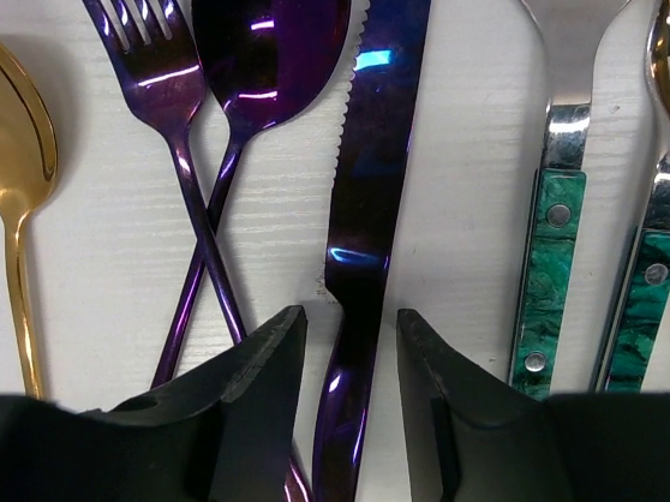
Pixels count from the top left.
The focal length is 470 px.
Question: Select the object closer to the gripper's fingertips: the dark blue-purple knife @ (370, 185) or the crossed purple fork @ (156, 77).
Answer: dark blue-purple knife

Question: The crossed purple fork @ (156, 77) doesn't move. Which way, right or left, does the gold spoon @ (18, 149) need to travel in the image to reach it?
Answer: right

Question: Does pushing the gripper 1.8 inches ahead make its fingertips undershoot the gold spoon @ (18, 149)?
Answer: No.

